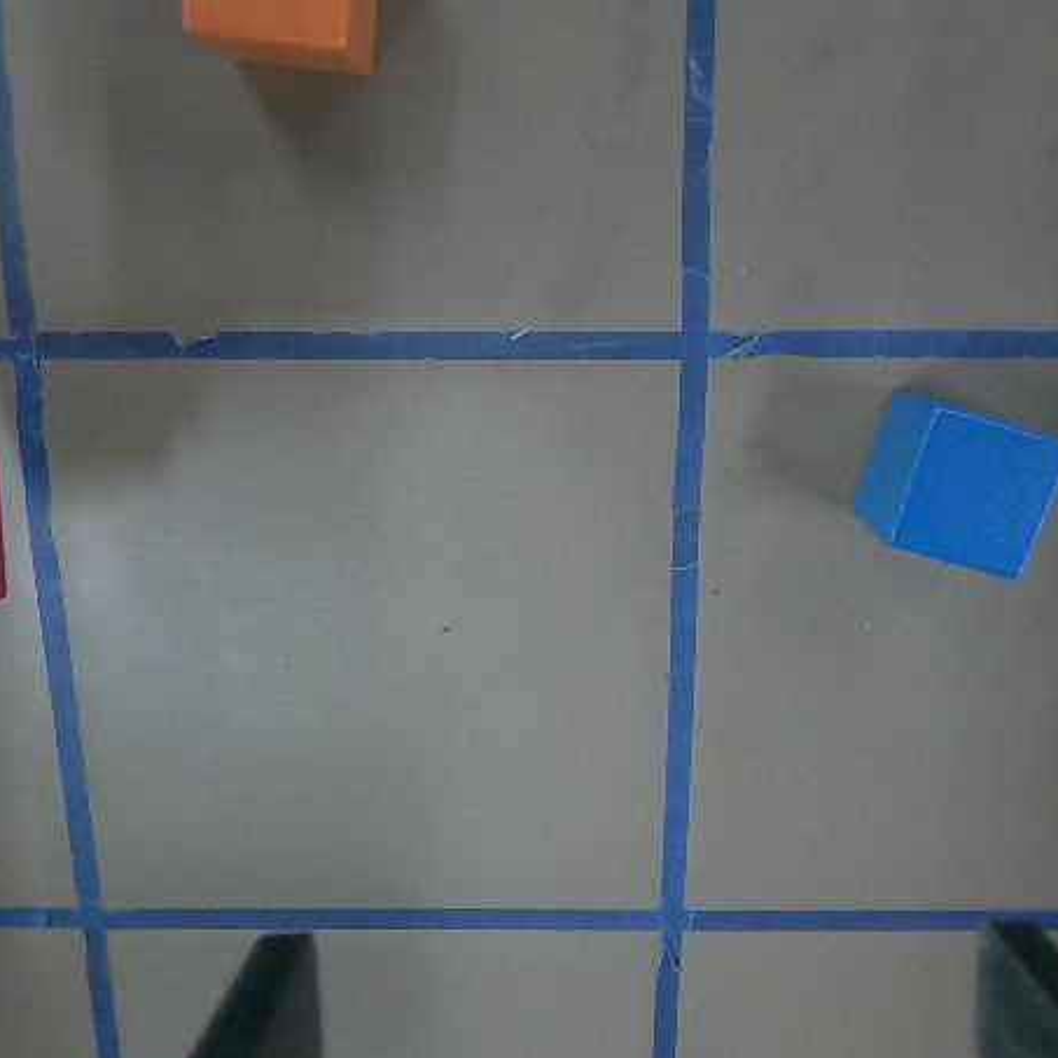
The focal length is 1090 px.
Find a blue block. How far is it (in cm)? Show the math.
Location: (958, 489)
Opposite edges: (870, 458), (1048, 515)
Span in the image = sqrt((1048 - 870)**2 + (515 - 458)**2) = 187 px
Physical span ~ 6.3 cm
Depth = focal length * physical span / span in the image = 1090 * 6.3 / 187 = 36.7 cm
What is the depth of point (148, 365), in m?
0.398
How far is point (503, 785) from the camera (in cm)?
44.2
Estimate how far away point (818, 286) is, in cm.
39.0
